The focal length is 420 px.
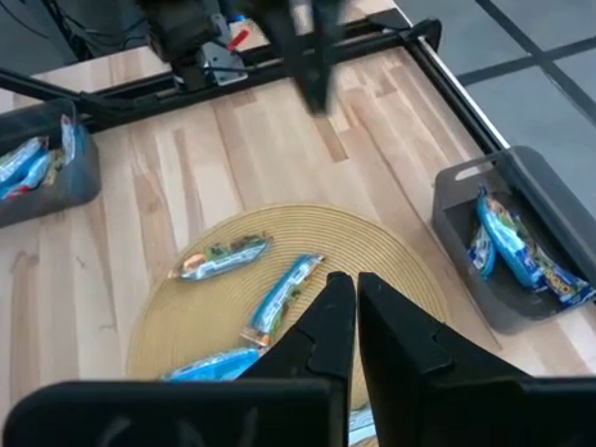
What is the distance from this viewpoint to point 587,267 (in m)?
0.452

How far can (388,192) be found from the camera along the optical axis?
56.9 centimetres

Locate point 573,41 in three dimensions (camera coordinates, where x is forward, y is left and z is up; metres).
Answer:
(1.914, -1.325, 0.874)

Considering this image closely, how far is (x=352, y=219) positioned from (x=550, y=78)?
175.5 cm

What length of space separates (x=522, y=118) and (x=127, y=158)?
162.3cm

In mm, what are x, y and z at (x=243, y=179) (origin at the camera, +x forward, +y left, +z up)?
(605, 77, 63)

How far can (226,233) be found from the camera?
1.840 ft

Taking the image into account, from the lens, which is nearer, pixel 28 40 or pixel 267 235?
pixel 267 235

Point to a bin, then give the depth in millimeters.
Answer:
(533, 245), 481 millimeters

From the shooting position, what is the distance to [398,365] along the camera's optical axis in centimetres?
6.8

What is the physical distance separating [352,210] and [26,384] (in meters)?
0.434

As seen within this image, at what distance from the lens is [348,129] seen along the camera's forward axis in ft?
2.085

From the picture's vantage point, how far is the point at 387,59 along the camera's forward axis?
710 millimetres

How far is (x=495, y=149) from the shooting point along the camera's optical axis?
568mm

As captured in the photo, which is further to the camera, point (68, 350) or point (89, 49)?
point (89, 49)

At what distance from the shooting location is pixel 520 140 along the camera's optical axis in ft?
5.358

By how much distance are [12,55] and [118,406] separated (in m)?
2.642

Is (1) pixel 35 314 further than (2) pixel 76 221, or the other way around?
(2) pixel 76 221
